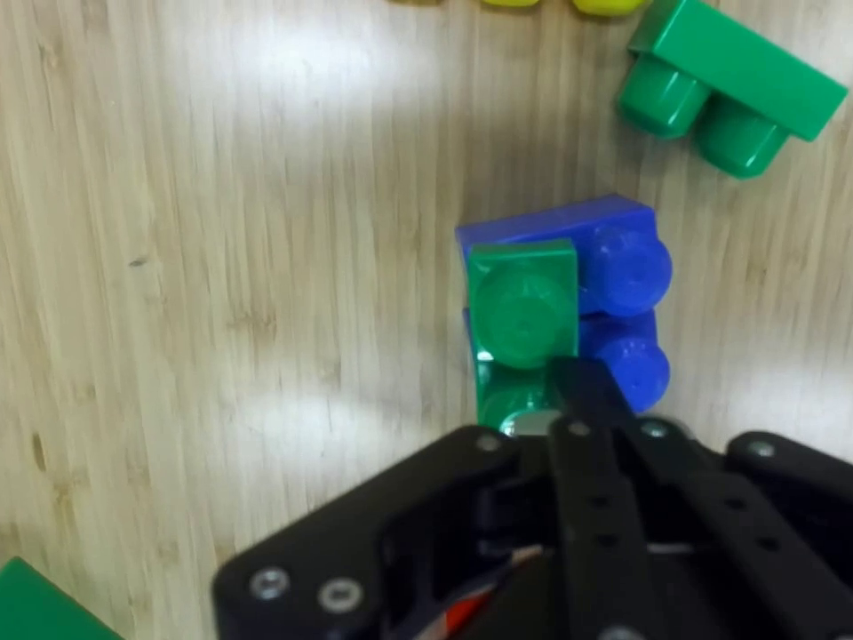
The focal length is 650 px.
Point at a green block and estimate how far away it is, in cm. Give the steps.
Pixel: (715, 78)
Opposite edges: (630, 41), (795, 136)
Size in the image = √((795 - 630)² + (136 - 41)²) = 190 px
Actual size ≈ 6.3 cm
Depth = focal length · actual size / size in the image = 650 · 6.3 / 190 = 21.6 cm
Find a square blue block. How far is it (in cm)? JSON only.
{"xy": [609, 228], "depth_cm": 18.9}
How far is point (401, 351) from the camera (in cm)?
25.7
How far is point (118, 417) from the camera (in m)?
0.26
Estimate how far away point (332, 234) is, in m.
0.24
